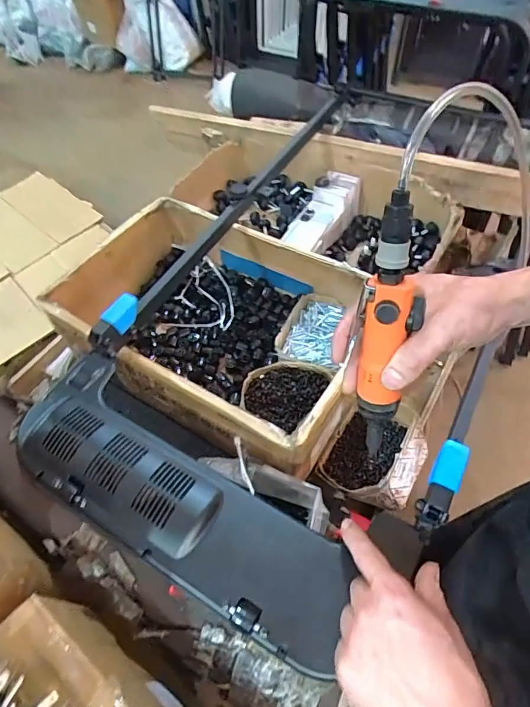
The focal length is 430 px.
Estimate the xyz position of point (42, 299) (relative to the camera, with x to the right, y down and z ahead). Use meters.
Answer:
(-0.383, -0.093, 0.749)

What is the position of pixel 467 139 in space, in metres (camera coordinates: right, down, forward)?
(0.434, -0.459, 0.933)

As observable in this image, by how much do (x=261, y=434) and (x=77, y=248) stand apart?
1.76 m

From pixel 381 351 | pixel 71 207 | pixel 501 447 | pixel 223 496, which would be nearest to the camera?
pixel 381 351

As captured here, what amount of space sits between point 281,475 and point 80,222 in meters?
1.94

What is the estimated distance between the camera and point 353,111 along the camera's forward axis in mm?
1074

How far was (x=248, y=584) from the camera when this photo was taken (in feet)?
1.39

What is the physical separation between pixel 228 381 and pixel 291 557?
1.378 feet

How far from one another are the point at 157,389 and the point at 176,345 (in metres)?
0.19

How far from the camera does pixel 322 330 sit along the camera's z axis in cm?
80.7

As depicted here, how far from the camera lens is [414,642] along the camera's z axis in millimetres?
313

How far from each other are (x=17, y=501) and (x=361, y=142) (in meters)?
0.94

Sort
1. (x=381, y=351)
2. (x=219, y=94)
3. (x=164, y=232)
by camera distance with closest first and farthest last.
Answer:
(x=381, y=351), (x=164, y=232), (x=219, y=94)

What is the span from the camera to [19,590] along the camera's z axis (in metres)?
0.45

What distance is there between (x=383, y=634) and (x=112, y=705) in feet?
0.77

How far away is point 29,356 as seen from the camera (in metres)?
1.66

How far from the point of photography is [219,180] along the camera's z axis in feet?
4.01

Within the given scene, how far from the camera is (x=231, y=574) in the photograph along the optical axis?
428 mm

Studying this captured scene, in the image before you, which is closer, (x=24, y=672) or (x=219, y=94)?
(x=24, y=672)

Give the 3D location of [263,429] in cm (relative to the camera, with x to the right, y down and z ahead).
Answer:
(-0.2, 10.2, 58.2)

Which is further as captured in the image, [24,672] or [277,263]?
[277,263]

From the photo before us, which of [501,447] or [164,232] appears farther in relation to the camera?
[501,447]

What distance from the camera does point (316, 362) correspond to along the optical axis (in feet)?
2.46
